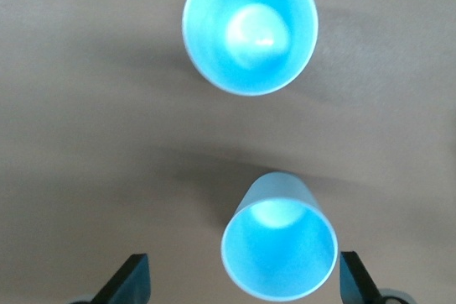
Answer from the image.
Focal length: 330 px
> Determine whether the light-blue cup at (251, 23) is within 28 centimeters of the end-effector fingertips. Write 1 for yes and 0 for no.
1
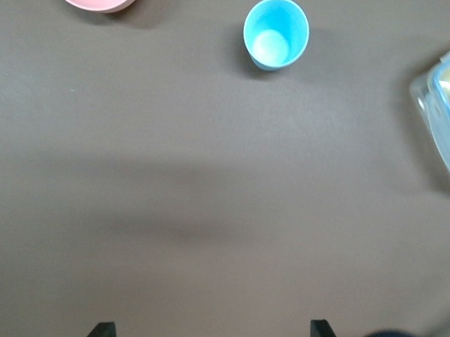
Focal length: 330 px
> Determine whether the light-blue cup at (277, 31) is within 20 centimeters of the end-effector fingertips. Write 1 for yes and 0 for no.
0
